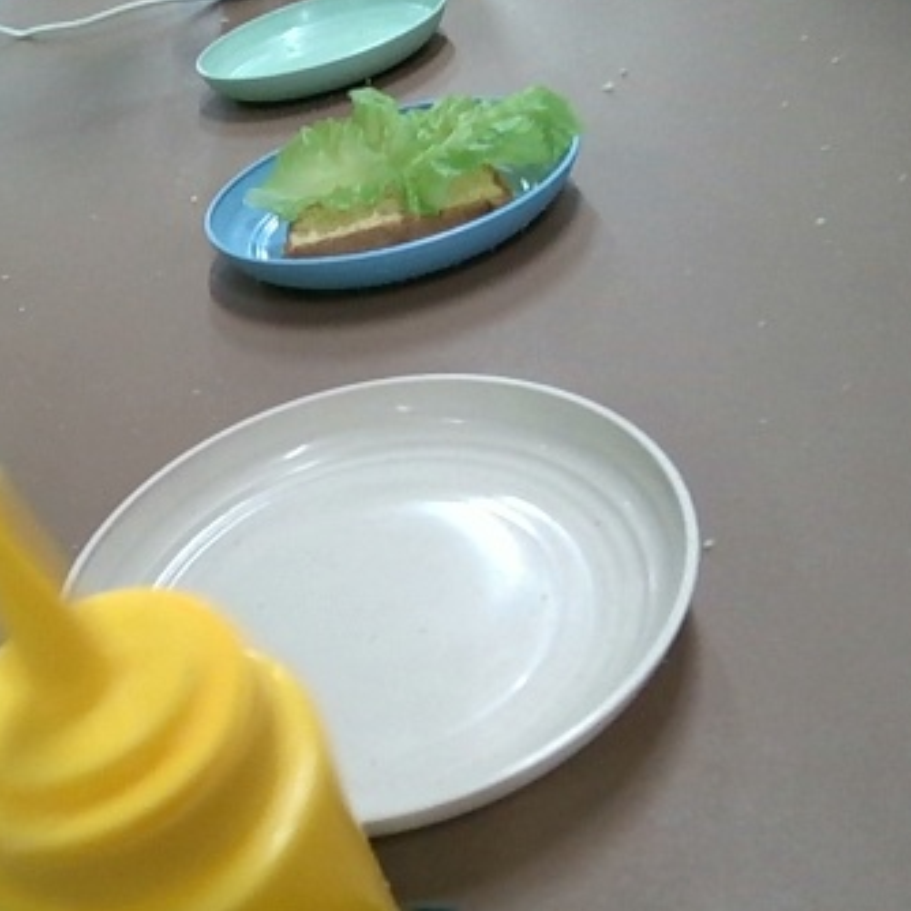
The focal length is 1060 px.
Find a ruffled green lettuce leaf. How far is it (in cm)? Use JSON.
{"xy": [380, 154], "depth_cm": 54.3}
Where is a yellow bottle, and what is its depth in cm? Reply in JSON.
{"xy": [167, 863], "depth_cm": 10.4}
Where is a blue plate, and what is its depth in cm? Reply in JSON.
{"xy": [246, 230], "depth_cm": 56.5}
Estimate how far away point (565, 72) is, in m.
0.677
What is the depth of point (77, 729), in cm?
10.5
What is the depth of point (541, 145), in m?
0.523
